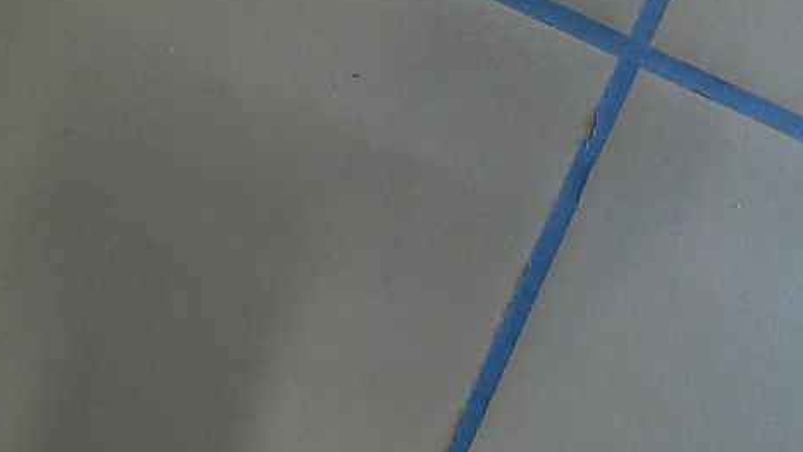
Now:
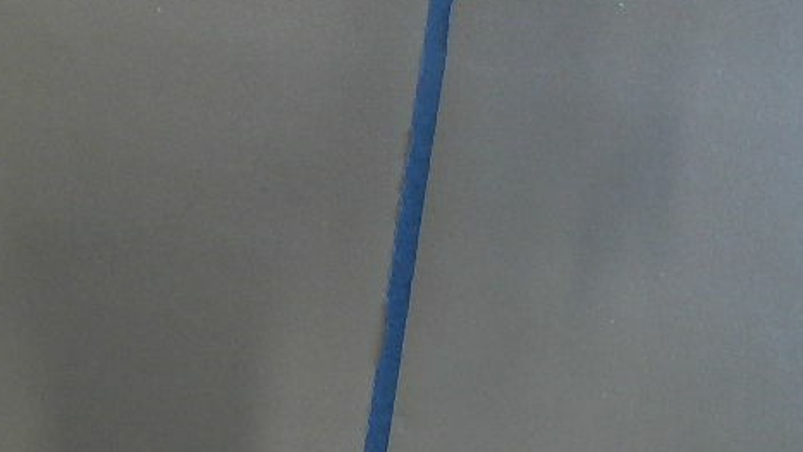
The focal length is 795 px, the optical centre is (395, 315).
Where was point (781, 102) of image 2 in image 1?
out of view
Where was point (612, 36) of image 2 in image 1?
[723, 230]
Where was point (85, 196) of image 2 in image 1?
[220, 243]
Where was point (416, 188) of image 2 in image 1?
[518, 315]
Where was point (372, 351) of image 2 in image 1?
[439, 449]
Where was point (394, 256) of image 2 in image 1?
[482, 370]
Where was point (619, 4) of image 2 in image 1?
[737, 204]
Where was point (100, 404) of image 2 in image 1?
[178, 433]
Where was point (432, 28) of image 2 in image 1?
[570, 180]
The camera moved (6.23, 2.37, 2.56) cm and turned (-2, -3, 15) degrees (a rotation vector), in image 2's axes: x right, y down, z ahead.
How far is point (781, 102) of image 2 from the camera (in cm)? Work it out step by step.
Same point in image 1: out of view, so can't triangulate
Estimated depth: about 33.1 cm
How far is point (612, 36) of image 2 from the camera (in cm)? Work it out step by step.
Same point in image 1: (723, 230)
Lens distortion: small
With the camera's turn undone = (723, 230) rotated by (2, 3, -15) degrees = (736, 110)
Shift in x = 736 - 612 = 124 px
Pixels from centre = 736 - 395 = 341 px
Depth = (focal length * move right - pixels from centre * move ahead) / shift = (795 * 6.23 - 341 * 2.56) / 124 = (4952.85 - 872.96) / 124 = 4079.89 / 124 = 32.9 cm
